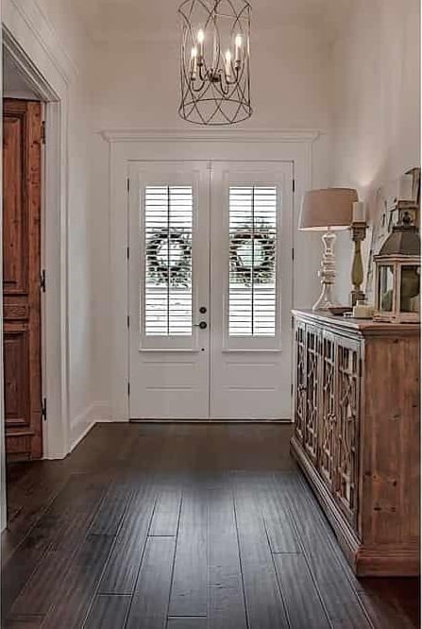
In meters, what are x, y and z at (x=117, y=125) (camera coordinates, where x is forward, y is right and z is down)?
(6.50, -0.86, -1.74)

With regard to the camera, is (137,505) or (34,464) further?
(34,464)

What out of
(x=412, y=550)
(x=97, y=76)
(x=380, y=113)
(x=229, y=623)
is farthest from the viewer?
(x=97, y=76)

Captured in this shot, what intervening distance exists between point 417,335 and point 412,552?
954mm

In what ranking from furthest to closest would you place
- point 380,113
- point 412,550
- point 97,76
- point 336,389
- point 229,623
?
point 97,76
point 380,113
point 336,389
point 412,550
point 229,623

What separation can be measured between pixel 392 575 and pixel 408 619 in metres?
0.40

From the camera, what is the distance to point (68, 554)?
10.8 ft

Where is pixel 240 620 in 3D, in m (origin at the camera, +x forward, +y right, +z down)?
(2.66, 0.11, 1.15)

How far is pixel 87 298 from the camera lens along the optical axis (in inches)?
247

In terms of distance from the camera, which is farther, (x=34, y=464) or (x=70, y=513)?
(x=34, y=464)

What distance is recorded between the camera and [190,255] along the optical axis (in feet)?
21.5

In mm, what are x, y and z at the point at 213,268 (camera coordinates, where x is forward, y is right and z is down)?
(6559, 26, -425)

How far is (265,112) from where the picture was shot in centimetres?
648

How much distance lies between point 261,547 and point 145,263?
3627 mm

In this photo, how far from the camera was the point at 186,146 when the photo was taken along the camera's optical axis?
21.4 feet

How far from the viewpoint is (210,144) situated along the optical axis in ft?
21.4

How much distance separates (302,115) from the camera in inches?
255

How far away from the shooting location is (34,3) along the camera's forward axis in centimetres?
423

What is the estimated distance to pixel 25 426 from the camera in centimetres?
509

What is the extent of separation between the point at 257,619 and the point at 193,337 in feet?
13.2

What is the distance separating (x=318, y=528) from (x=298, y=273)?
325 centimetres

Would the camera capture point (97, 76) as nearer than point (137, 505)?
No

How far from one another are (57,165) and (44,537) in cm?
267
